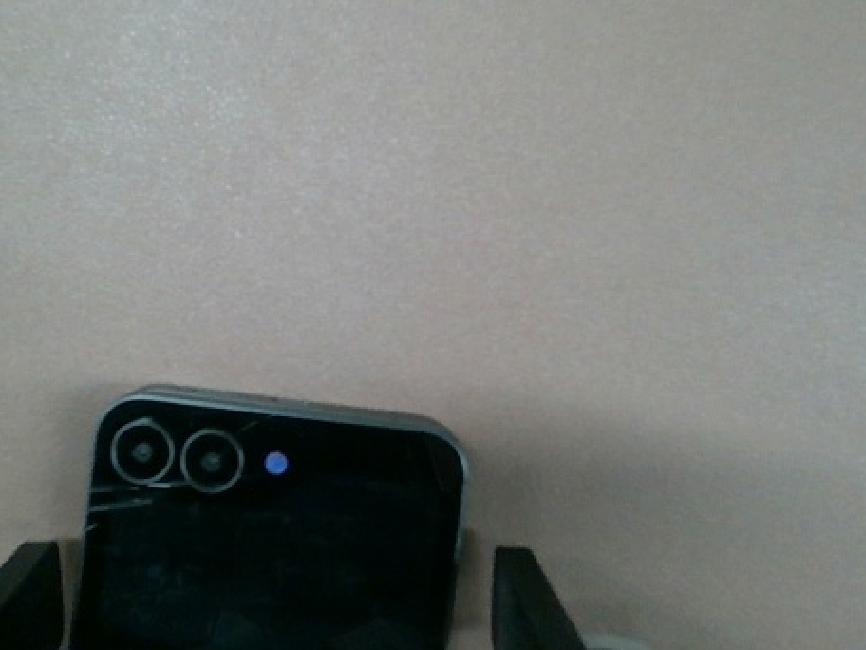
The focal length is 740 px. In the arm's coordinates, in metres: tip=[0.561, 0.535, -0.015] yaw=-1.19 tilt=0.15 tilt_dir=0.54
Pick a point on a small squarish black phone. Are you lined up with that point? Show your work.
Small squarish black phone: pixel (293, 495)
Spot straight below the gripper: (285, 565)
Offset right in the picture: about 0.004 m
Offset up in the picture: about 0.021 m
Picture right, in the arm's axes = (cos(yaw), sin(yaw)) = (cos(-1.19), sin(-1.19)) = (0.372, -0.928)
Picture up, in the arm's axes = (-sin(yaw), cos(yaw)) = (0.928, 0.372)
Move = offset right * picture right + offset up * picture up = 0.004 * (0.372, -0.928) + 0.021 * (0.928, 0.372) = (0.021, 0.004) m
Goal = tip + move = (0.561, 0.535) + (0.021, 0.004) = (0.582, 0.539) m
Length of the move = sqrt(0.021^2 + 0.004^2) = 0.021 m
Lined up (within 0.02 m)? 0.021 >= 0.02, so no
